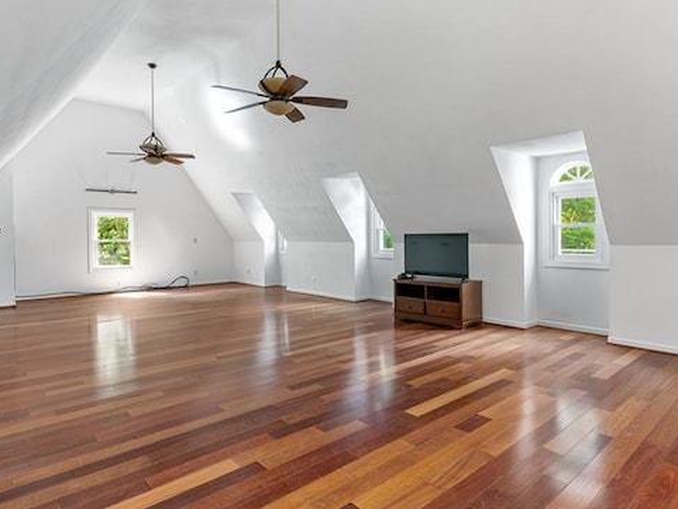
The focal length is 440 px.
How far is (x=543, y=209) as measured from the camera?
589 centimetres

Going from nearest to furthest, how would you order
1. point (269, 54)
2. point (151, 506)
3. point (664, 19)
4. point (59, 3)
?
point (59, 3)
point (151, 506)
point (664, 19)
point (269, 54)

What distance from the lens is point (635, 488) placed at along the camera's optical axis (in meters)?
2.21

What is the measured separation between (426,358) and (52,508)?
10.7 feet

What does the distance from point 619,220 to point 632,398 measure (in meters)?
2.16

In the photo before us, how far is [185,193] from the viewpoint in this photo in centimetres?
1090

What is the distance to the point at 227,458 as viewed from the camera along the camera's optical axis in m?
2.48

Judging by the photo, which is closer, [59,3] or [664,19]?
[59,3]

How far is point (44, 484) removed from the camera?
7.35ft

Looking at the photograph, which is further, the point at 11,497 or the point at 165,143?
the point at 165,143

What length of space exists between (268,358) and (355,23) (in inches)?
138

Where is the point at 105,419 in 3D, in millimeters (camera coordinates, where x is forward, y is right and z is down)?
(3019, -1594, 1121)

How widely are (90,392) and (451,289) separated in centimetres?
427

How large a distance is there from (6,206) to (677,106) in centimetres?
934

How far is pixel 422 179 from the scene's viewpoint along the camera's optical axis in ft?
19.7

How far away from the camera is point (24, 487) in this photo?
2.21 m

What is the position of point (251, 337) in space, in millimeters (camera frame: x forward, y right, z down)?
(5437, -1073, 1017)

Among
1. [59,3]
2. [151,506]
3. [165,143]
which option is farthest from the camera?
[165,143]

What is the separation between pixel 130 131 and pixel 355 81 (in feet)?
22.7

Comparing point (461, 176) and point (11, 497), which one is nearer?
point (11, 497)

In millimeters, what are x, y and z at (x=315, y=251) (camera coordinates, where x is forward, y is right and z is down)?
(9168, -498, -64)

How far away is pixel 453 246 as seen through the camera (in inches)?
243

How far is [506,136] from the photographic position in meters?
4.84
